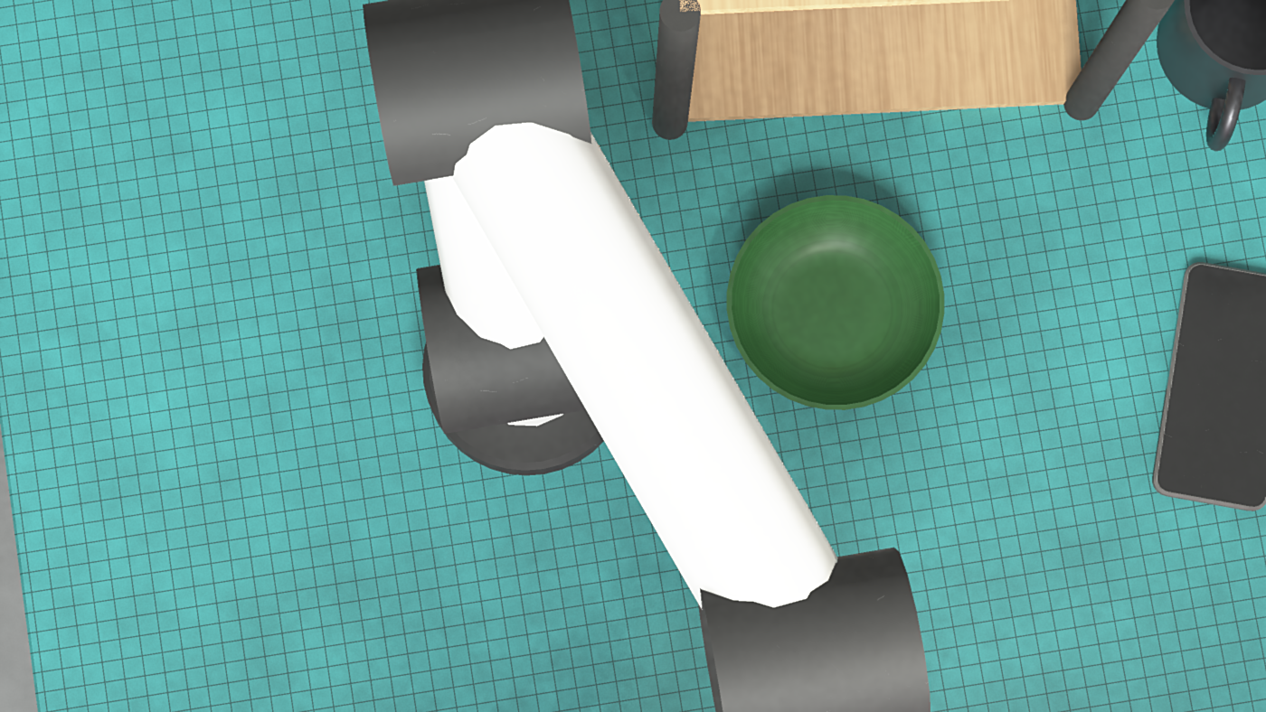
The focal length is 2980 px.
The distance between the lens and the phone at [1216, 392] is 177 centimetres.
Between the bowl at [836, 302] and the spot at pixel [738, 516], the one that lies farther from the camera is the bowl at [836, 302].
The distance of the spot at pixel [1204, 37] from the bowl at [836, 302] is about 28 centimetres.
